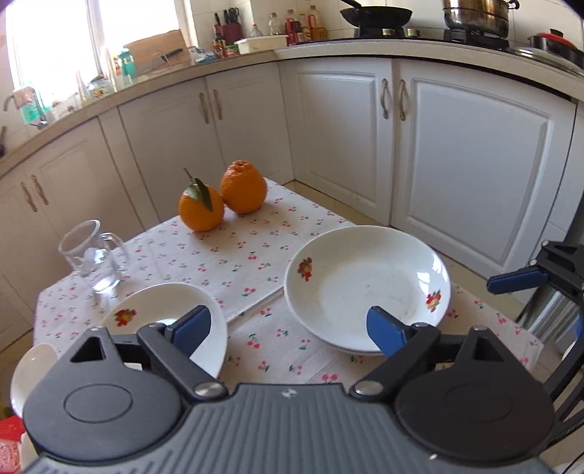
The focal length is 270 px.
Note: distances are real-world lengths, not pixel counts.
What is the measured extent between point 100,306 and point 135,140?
2.721 feet

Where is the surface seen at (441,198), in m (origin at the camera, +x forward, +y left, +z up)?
(0.831, -0.530, 0.162)

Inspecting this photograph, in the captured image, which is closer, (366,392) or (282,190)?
(366,392)

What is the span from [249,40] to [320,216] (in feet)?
3.536

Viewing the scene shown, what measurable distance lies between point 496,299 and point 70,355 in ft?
3.696

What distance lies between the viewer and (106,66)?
0.953m

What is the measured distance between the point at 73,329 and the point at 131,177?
84.2 cm

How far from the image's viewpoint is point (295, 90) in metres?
1.126

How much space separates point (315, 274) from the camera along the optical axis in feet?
1.080

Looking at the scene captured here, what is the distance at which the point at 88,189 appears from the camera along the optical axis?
33.99 inches

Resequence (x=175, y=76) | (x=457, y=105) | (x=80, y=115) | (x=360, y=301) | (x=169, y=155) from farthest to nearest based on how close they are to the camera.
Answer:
(x=169, y=155) > (x=175, y=76) > (x=80, y=115) > (x=457, y=105) > (x=360, y=301)

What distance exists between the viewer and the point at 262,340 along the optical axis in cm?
28.2

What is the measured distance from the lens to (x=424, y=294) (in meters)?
0.277

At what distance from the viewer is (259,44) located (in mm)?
1019

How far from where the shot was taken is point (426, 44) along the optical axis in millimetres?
522

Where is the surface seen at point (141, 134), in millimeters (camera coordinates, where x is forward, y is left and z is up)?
(910, 591, 443)

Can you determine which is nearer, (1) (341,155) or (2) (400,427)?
(2) (400,427)

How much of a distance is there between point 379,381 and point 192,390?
48 millimetres

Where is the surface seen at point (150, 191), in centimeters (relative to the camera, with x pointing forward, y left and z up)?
(105.4, 59.6, 23.2)

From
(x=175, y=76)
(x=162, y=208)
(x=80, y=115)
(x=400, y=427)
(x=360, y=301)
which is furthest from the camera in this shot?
(x=162, y=208)

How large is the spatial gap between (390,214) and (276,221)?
30.14 inches

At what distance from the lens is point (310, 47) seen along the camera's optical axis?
85.0 cm

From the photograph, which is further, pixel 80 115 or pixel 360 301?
pixel 80 115
